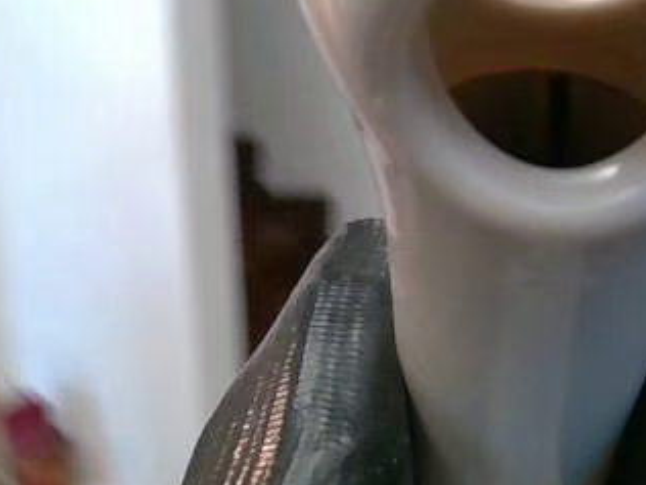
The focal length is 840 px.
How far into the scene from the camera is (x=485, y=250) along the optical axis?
0.054 m

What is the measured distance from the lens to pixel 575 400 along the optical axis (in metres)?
0.062

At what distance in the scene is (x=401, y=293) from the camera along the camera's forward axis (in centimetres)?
6.3

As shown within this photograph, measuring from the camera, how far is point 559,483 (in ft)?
0.234

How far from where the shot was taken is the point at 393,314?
67 millimetres

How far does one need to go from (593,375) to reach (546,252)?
0.043ft

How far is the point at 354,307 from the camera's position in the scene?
0.072m

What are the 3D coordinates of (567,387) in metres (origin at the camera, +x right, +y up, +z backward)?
(0.018, -0.011, -0.061)

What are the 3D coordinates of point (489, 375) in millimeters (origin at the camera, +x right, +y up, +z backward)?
(12, -10, -61)

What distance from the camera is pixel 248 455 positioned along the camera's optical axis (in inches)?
2.47

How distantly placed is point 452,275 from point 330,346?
0.052 feet

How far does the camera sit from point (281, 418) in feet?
0.211

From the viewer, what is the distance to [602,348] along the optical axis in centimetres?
5.9

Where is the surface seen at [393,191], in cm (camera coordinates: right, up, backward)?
(0.5, 0.4, -5.6)

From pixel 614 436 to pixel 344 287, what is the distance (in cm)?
2.7
